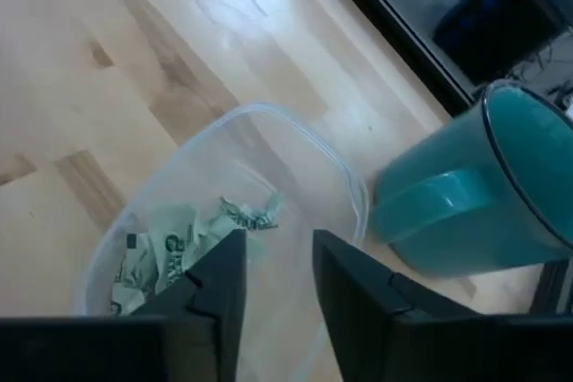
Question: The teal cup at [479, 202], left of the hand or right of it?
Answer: Right.

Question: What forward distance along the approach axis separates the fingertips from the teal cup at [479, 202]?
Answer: 0.065 m.

